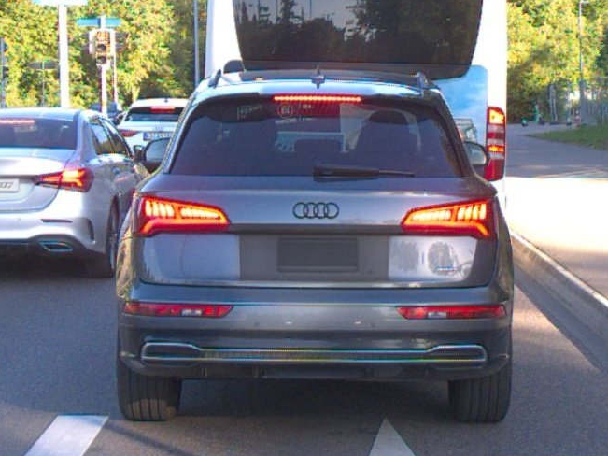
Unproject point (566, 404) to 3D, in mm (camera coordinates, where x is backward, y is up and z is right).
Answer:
(-7796, -859, 1350)

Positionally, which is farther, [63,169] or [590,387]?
[63,169]

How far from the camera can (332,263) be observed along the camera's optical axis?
6570 millimetres

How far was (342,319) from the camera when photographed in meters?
6.55

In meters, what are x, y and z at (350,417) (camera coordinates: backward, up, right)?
(-6.78, -0.80, 0.21)

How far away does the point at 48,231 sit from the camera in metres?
12.2

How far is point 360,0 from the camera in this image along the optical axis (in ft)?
40.2

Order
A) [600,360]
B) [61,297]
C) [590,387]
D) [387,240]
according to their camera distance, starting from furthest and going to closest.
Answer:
[61,297]
[600,360]
[590,387]
[387,240]

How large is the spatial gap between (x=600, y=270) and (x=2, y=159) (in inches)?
191

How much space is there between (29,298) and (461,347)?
19.6 ft

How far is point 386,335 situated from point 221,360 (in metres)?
0.72

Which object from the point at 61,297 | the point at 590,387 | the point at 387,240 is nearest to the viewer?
the point at 387,240

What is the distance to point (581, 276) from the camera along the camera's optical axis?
11799 millimetres

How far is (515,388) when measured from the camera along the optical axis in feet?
23.2

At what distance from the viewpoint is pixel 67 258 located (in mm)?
12782

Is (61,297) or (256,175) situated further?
(61,297)

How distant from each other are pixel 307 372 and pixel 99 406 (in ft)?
4.41

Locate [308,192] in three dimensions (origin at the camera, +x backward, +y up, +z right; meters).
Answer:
(-6.54, 0.15, 0.02)

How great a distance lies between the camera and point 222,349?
6.58 meters

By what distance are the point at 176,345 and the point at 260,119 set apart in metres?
1.04

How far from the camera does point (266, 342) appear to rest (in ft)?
21.4

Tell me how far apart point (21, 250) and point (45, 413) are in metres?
4.99

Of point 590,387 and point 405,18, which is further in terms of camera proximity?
point 405,18
